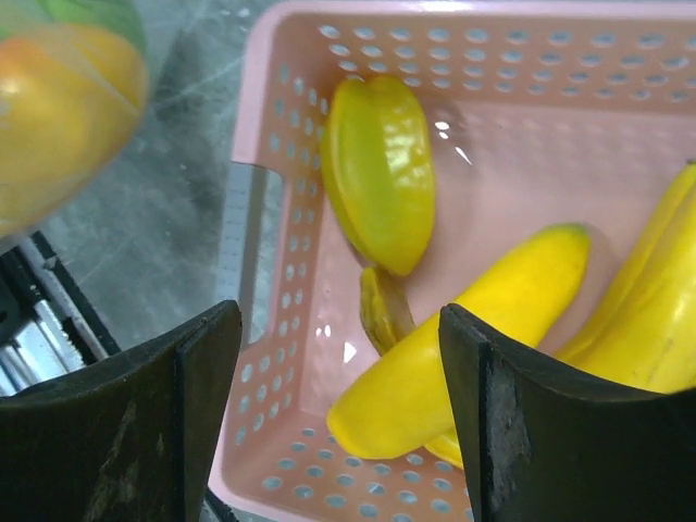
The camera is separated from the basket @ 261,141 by 6.9 in.
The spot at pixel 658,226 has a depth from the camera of 7.3 in.
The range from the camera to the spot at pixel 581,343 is 7.7 in.
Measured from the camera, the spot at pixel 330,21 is 6.6 in away.
